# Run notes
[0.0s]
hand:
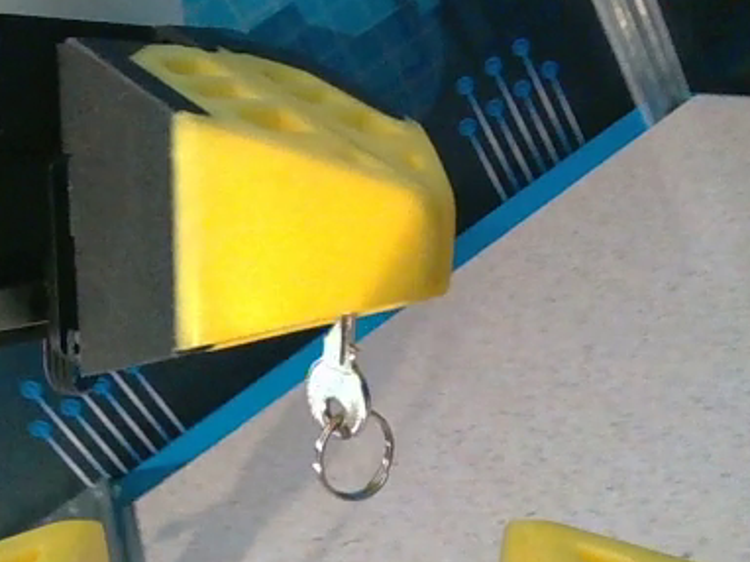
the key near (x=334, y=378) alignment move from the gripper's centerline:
Right 0.2 inches, up 0.0 inches
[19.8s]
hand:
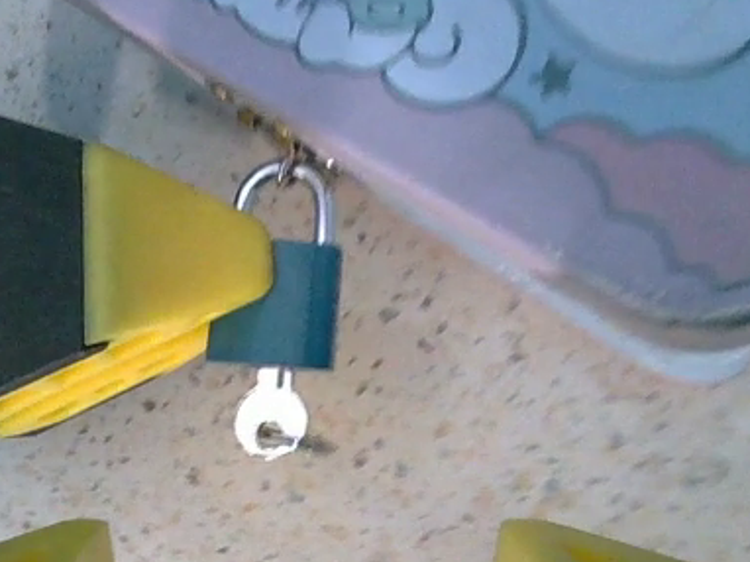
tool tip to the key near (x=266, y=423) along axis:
2.2 inches
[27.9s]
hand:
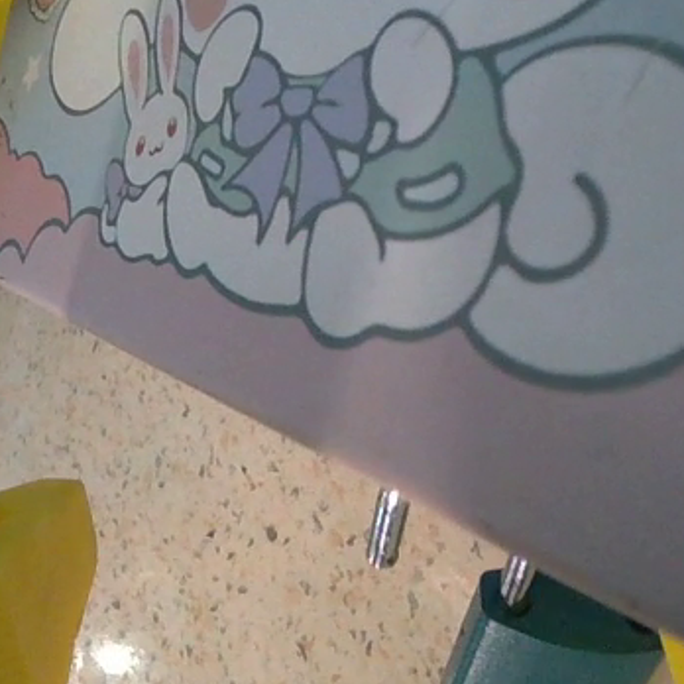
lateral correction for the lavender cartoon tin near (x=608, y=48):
Right
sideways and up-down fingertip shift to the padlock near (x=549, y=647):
Right 0.9 inches, down 0.7 inches
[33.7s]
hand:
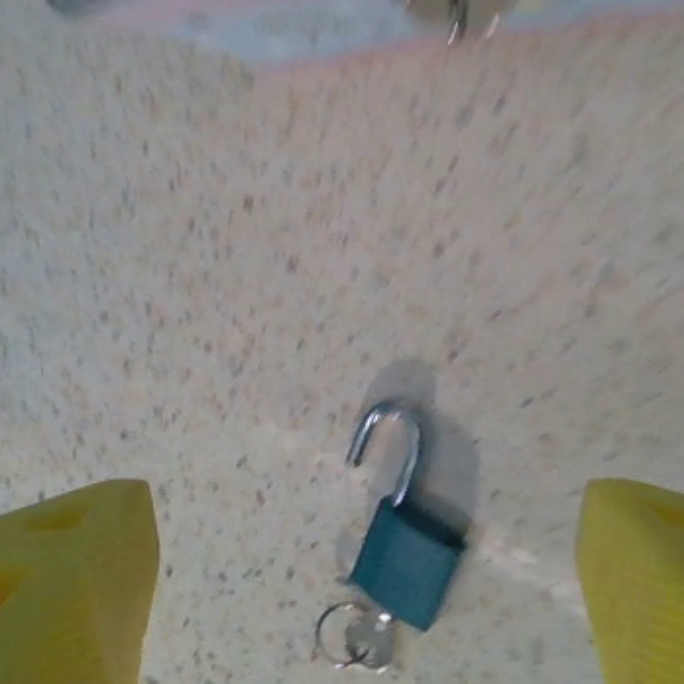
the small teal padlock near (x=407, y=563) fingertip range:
4.4 inches
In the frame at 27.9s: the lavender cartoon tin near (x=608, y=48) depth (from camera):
1.7 inches
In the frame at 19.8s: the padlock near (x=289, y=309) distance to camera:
5.7 inches
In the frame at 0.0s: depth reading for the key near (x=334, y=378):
5.0 inches
